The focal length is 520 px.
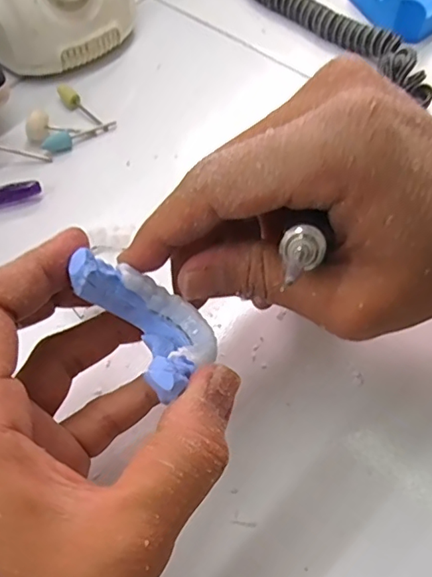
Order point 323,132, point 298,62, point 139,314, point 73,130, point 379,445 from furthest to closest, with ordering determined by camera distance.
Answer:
point 298,62 > point 73,130 > point 379,445 > point 139,314 > point 323,132

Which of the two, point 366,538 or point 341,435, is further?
point 341,435

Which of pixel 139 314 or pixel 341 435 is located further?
pixel 341 435

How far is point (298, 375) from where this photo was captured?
0.26m

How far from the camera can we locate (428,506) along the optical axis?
222mm

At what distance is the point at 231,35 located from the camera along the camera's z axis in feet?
1.38

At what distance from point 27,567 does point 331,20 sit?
0.39 metres

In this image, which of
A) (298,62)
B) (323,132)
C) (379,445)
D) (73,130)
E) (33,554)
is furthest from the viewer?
(298,62)

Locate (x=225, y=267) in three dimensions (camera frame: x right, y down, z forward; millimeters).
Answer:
(3, -6, 199)

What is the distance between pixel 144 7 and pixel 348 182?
0.34 metres

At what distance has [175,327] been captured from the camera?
21.0 cm

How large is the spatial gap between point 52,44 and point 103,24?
0.04 metres

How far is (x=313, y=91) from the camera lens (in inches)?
7.40

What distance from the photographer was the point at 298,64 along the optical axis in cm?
40.3

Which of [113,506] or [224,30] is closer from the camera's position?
[113,506]

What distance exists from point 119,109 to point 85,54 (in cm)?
4.9

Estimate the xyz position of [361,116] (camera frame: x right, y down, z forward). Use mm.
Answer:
(41, -46, 165)

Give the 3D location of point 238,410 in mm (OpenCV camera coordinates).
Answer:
(11, 60, 245)

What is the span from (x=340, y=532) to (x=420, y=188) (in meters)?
0.14

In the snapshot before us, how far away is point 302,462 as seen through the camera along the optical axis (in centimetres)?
23.2

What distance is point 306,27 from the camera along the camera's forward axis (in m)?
0.42

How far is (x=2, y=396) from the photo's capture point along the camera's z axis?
0.500 feet
